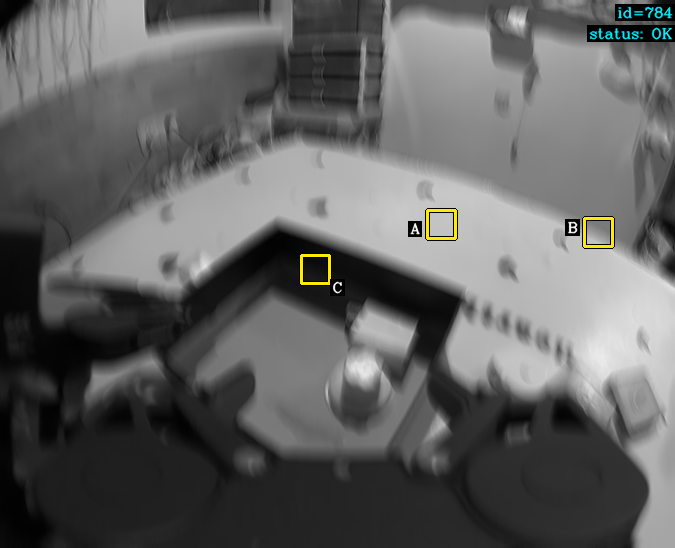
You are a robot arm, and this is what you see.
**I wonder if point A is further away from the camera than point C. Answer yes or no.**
yes

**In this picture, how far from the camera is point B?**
~34.3 in

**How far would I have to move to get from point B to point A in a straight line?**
~35.8 in

